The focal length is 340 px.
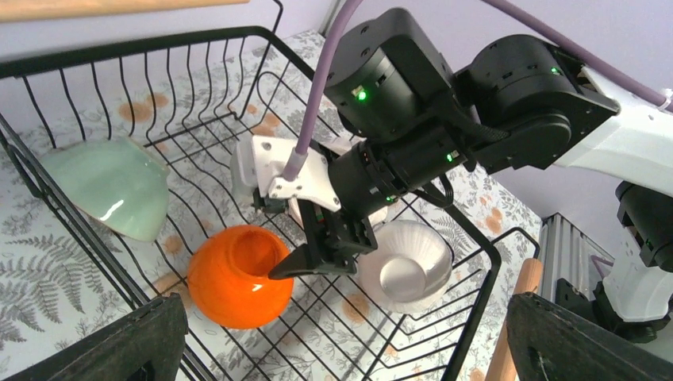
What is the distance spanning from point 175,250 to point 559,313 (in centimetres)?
40.0

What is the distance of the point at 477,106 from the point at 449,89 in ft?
0.093

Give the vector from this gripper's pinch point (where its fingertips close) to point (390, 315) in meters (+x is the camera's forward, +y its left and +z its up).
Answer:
(0.371, -0.069, -0.137)

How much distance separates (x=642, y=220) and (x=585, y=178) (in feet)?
1.612

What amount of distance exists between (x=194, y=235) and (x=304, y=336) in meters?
0.178

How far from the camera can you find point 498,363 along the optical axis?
261mm

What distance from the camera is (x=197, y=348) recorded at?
349mm

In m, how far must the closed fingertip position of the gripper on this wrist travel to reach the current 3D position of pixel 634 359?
0.061

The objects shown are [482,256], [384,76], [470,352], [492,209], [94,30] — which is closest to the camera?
[384,76]

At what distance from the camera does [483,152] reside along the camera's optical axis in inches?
8.84

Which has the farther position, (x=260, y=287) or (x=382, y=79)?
(x=260, y=287)

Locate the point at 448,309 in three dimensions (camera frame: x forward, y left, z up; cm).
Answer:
(52.2, -16.9, -18.3)

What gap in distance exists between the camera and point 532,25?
0.253 m

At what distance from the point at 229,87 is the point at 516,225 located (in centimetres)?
63.6

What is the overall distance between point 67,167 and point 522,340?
33.8cm

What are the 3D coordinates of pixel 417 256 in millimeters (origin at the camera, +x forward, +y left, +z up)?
(391, -91, -76)

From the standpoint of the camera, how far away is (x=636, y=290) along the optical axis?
43.9 centimetres

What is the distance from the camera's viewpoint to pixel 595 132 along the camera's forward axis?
0.226 m

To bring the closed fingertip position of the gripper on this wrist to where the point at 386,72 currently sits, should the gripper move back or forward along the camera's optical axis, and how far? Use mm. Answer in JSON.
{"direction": "forward", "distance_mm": 109}

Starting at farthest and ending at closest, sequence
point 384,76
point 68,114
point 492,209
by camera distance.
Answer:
1. point 492,209
2. point 68,114
3. point 384,76

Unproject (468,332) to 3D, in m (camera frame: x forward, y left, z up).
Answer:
(0.317, -0.122, -0.133)

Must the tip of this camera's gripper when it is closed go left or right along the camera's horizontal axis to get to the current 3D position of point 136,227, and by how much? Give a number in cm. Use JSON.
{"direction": "left", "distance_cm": 18.1}

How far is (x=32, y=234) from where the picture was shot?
1.122 ft

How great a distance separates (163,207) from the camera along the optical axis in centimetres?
33.9

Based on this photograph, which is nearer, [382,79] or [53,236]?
[382,79]

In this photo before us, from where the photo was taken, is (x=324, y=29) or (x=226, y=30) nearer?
(x=226, y=30)

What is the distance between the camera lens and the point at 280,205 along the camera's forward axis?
24.0 centimetres
